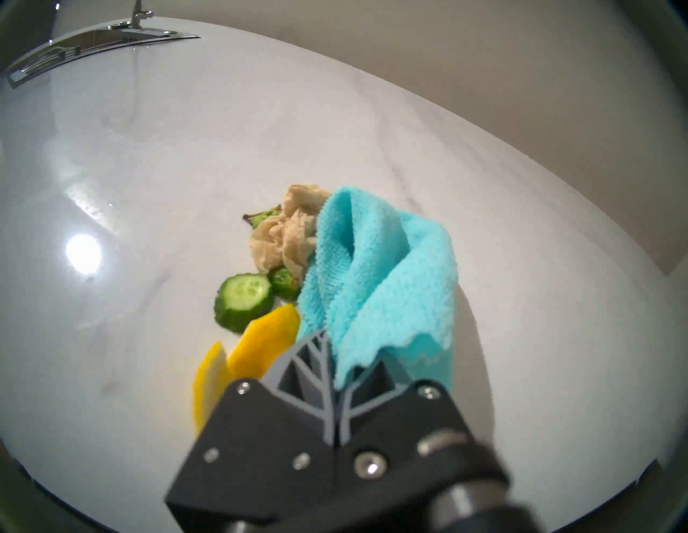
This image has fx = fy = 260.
In reality, the cucumber slice at pixel [243, 297] is 3.1cm wide.
Given the cloth at pixel [375, 274] and the wad at pixel [286, 234], the farther one from the lens is the wad.
